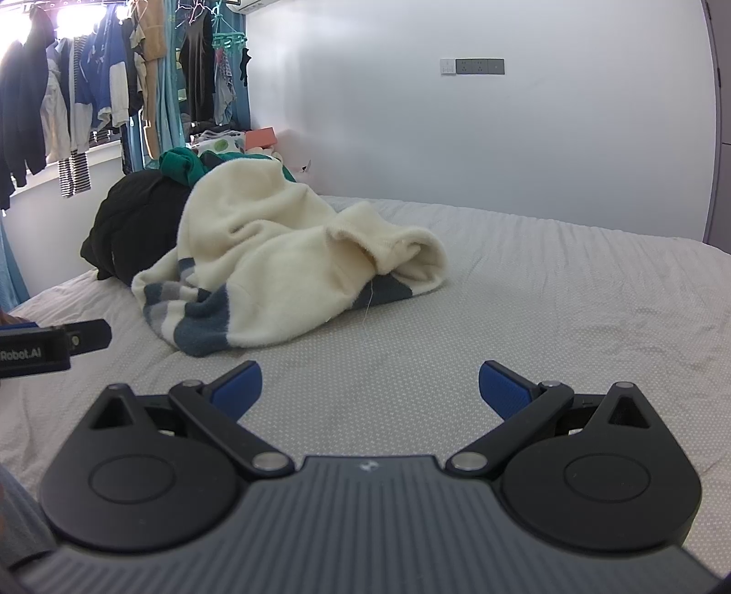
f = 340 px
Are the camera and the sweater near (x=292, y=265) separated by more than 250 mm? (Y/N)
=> Y
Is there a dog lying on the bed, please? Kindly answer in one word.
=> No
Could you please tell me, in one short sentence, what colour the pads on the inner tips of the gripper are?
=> The pads on the gripper's tips are blue.
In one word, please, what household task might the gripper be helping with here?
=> Tidying
